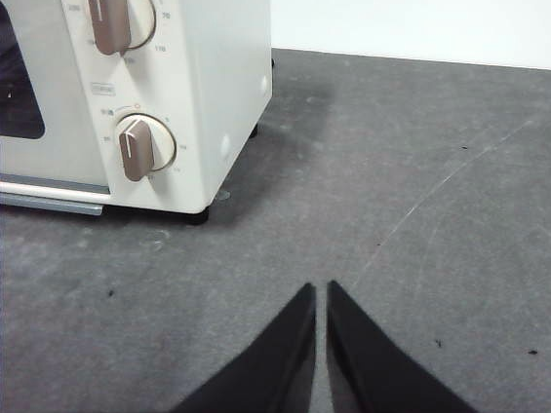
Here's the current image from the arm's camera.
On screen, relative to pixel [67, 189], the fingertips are lower.
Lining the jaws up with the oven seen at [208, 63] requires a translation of 0.065 meters to the left and 0.048 meters up.
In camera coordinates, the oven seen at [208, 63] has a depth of 0.257 meters.
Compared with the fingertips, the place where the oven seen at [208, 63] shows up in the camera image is higher.
